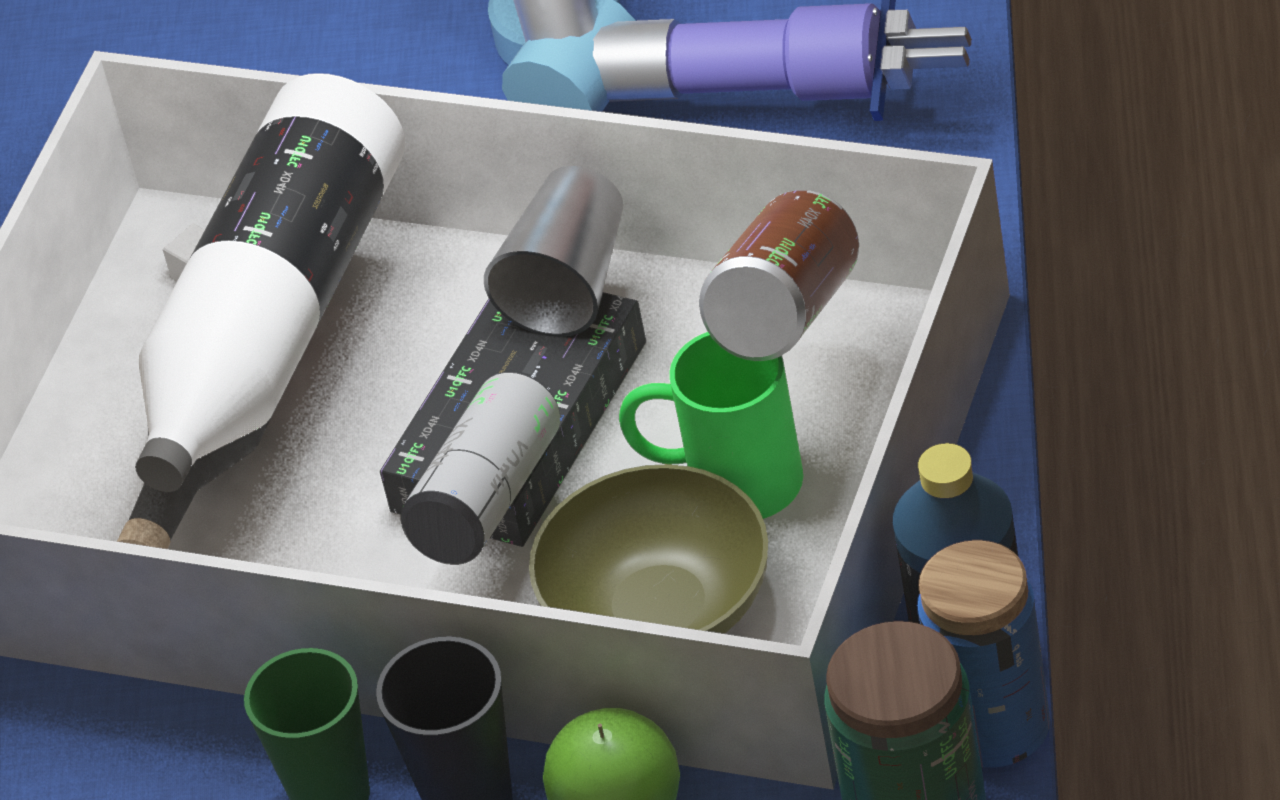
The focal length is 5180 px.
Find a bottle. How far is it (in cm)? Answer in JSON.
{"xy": [264, 271], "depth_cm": 312.6}
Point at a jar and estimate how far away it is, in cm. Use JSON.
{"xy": [902, 717], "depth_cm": 285.1}
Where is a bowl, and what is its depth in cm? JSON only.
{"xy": [653, 549], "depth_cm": 313.4}
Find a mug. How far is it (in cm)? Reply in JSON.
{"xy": [727, 422], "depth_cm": 308.0}
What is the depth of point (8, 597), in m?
3.113
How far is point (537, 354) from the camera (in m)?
3.211
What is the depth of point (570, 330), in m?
3.212
